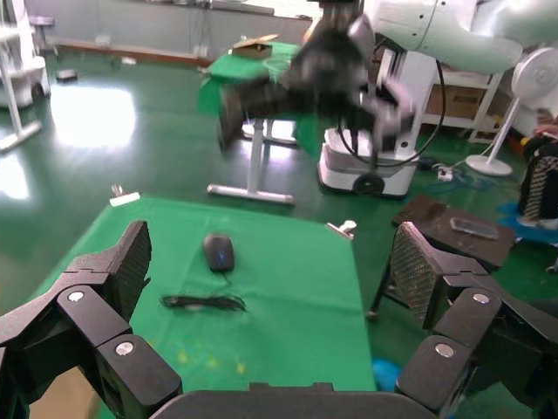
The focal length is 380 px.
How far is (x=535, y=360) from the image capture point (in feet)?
0.322

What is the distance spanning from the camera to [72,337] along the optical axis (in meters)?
0.095

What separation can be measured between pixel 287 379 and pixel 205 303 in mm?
164

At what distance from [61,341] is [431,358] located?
8.9 cm

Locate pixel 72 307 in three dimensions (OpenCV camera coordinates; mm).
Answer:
(-54, 26, 94)

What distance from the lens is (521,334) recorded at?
0.103 metres

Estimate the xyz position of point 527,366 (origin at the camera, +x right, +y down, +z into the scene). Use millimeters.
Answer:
(63, 40, 100)

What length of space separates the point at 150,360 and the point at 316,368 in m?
0.464

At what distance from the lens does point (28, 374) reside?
0.090 m

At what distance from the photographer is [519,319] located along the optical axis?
0.345 ft

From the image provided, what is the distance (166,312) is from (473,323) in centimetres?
51.2

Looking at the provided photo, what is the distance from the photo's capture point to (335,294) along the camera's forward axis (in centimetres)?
59.8

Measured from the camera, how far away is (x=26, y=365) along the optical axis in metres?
0.088

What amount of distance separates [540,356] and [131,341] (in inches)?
3.89

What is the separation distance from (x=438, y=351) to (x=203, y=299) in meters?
0.515

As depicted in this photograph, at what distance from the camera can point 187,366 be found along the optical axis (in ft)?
1.587

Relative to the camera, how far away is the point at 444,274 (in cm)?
12.2

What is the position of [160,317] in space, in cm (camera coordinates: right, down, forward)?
(-17.2, 15.7, 53.8)
